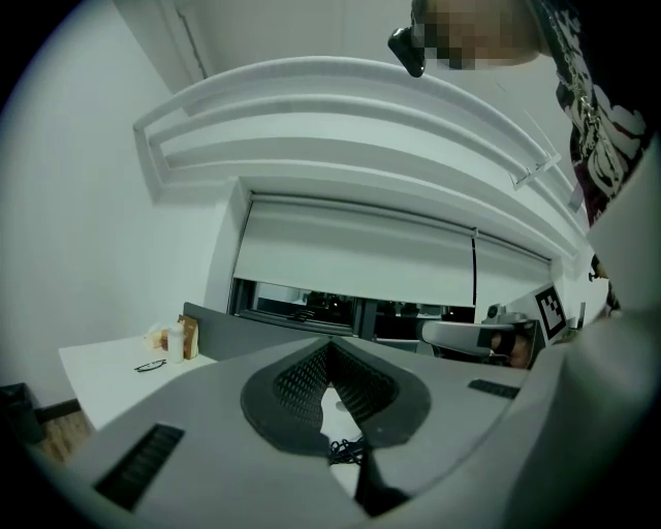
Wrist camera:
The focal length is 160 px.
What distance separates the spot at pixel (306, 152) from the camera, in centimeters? Approx. 84.1 centimetres
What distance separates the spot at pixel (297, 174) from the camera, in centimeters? Approx. 84.4 centimetres
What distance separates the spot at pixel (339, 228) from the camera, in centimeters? Approx. 99.8 centimetres
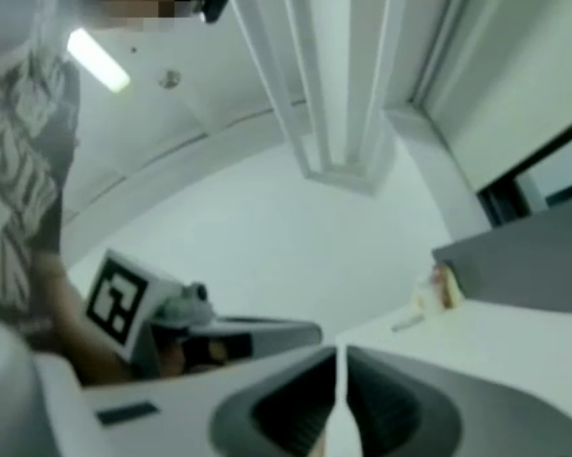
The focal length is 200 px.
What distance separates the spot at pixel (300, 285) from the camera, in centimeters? Approx. 160.7 centimetres
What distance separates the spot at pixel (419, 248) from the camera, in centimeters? Approx. 105.4 centimetres
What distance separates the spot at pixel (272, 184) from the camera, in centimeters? Approx. 193.0 centimetres
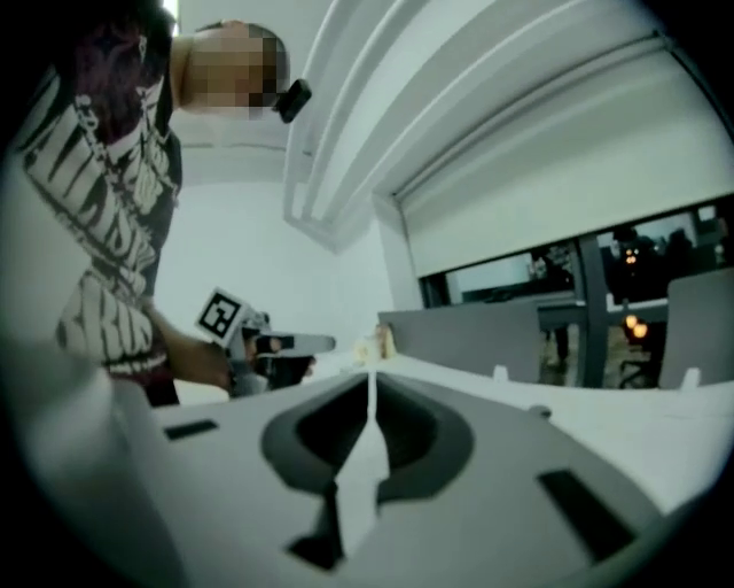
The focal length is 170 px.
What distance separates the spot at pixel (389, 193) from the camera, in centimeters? Approx. 112.6 centimetres
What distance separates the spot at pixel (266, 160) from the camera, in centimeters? Approx. 159.7 centimetres
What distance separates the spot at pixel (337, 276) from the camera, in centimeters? Approx. 174.6 centimetres
